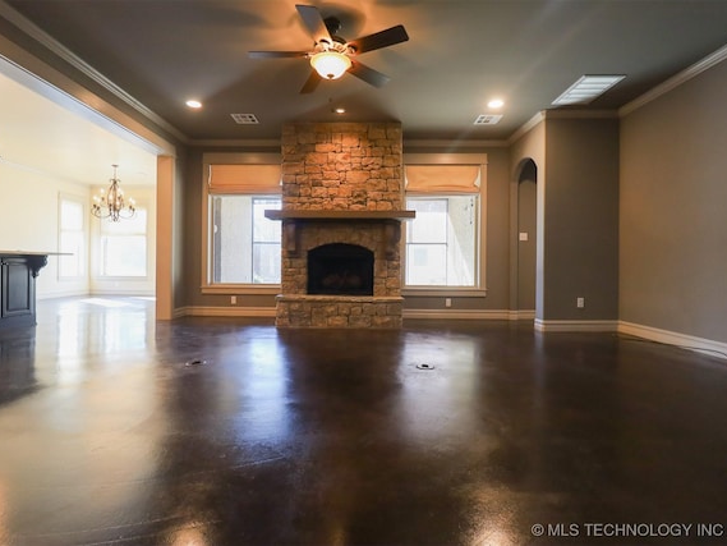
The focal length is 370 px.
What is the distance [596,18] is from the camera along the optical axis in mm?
3086

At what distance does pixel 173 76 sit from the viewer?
159 inches

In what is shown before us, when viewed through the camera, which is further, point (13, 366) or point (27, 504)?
point (13, 366)

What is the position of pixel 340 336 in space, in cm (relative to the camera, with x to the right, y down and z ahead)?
(-29, 79, 454)

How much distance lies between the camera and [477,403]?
239cm

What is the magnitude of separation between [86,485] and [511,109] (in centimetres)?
556

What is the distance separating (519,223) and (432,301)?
1.92 m

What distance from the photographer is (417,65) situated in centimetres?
384

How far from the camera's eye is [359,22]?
3.14 metres

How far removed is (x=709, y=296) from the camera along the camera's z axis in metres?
3.79

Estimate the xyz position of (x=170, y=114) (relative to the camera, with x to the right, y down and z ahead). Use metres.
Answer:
(-2.74, -2.25, 5.20)

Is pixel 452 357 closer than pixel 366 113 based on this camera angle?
Yes

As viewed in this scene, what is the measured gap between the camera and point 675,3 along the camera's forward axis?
2919mm

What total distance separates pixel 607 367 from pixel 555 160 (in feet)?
9.90

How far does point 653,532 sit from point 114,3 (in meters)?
4.51

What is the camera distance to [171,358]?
3.42 m

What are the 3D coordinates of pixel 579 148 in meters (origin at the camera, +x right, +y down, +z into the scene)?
(2.92, -1.68, 5.08)

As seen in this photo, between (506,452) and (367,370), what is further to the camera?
(367,370)

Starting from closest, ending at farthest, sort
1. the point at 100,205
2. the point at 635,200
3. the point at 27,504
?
1. the point at 27,504
2. the point at 635,200
3. the point at 100,205

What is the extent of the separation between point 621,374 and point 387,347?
2.07 meters

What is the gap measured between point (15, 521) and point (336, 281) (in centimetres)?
473

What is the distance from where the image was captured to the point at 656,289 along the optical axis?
447cm

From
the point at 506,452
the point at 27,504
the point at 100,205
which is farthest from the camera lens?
the point at 100,205
